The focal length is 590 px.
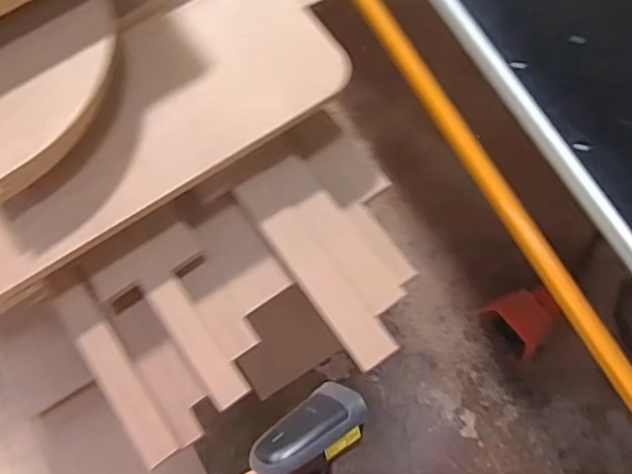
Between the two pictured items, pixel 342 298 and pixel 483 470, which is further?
pixel 483 470

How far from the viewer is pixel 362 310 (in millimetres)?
746

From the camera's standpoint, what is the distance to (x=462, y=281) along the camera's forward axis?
1609mm

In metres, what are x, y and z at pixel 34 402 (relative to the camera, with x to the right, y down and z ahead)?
(-0.603, 0.354, 1.268)

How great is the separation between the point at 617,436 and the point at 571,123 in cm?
110.7

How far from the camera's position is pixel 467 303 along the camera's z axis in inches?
62.00

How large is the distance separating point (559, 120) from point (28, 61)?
656mm

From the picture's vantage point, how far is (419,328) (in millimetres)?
1572

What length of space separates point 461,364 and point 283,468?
1164 mm

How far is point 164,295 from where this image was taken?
0.76 m

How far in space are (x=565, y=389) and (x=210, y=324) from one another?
1.09 metres

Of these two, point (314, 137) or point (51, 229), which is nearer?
point (51, 229)

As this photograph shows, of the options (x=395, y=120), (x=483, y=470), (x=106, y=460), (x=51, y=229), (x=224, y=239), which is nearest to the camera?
(x=51, y=229)

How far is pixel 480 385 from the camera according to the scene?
4.924 ft

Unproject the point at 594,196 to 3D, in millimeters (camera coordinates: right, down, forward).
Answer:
(312, -45, 655)

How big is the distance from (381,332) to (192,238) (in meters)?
0.29

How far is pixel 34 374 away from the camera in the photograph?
1261 millimetres

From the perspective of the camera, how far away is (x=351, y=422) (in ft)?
1.51

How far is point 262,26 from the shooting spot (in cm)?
81.4

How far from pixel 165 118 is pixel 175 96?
0.04 m

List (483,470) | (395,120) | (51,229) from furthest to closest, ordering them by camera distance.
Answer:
(395,120) > (483,470) > (51,229)

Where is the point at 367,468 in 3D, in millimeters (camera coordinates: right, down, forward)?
(130, 577, 1467)

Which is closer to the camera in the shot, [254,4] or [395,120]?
[254,4]
